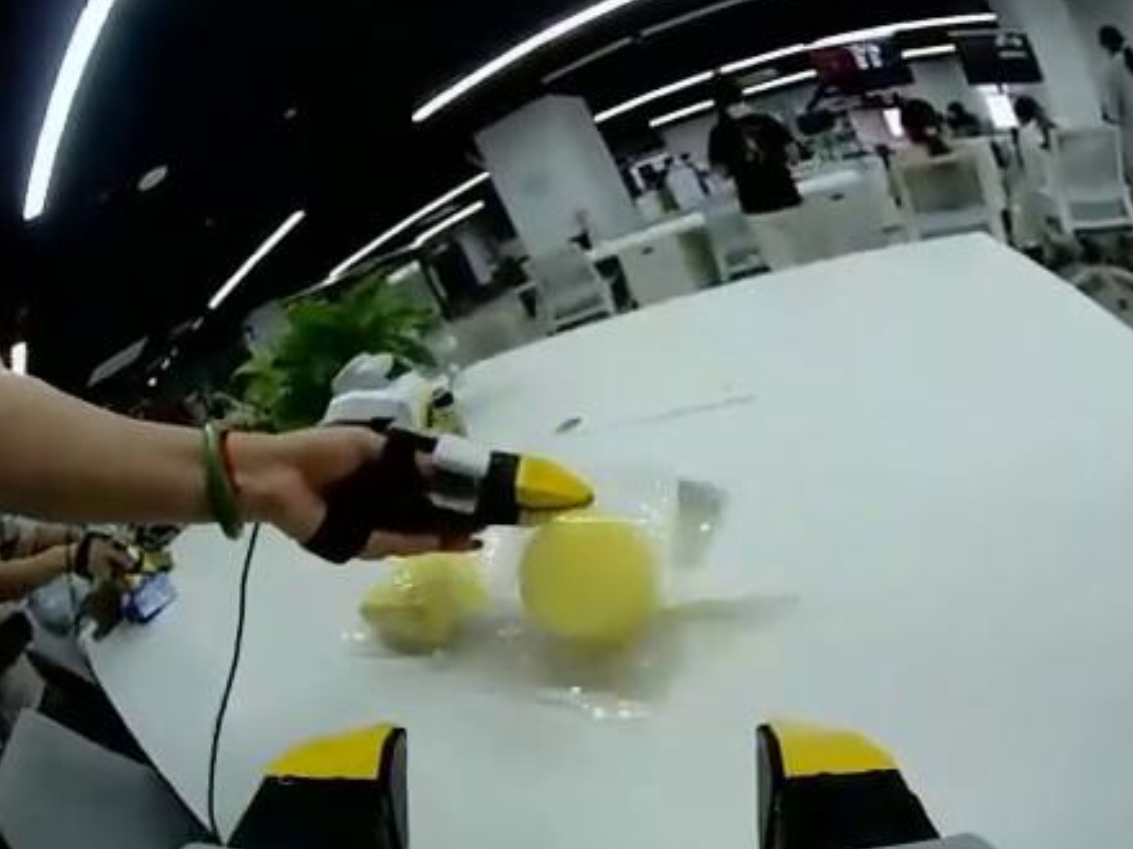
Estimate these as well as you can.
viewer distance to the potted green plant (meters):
0.86
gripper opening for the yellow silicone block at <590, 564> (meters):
0.08
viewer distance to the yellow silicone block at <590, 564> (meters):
0.31
